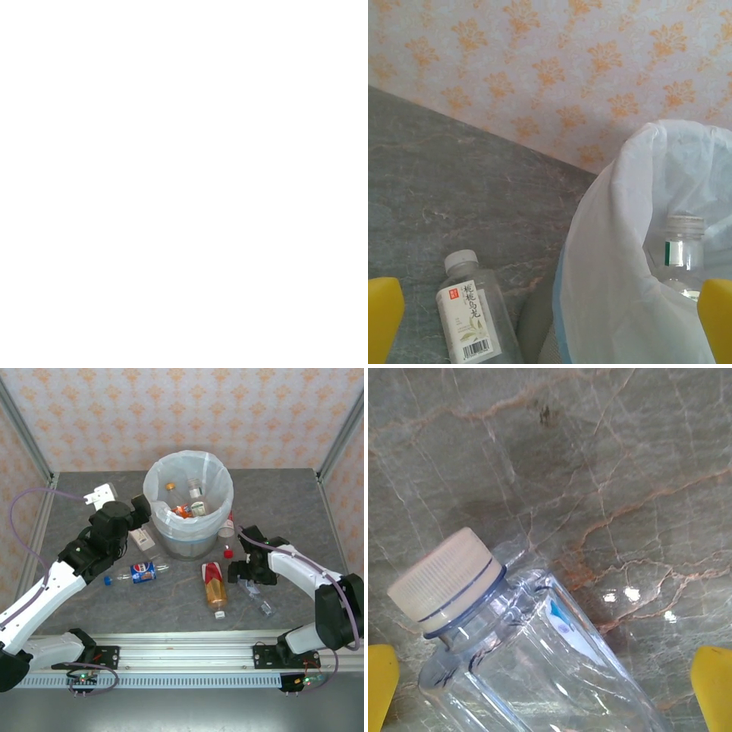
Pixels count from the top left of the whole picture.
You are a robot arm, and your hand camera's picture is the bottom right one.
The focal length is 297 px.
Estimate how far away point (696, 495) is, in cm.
11.0
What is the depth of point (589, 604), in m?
0.126
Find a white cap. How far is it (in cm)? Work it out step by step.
Pixel: (445, 580)
Endpoints: (408, 617), (487, 549)
Size in pixels = sqrt((487 - 408)^2 + (617 - 549)^2) = 104 px
Actual size: about 3.4 cm
Depth = focal length * actual size / size in pixels = 297 * 3.4 / 104 = 9.7 cm
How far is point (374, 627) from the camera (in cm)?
13.5
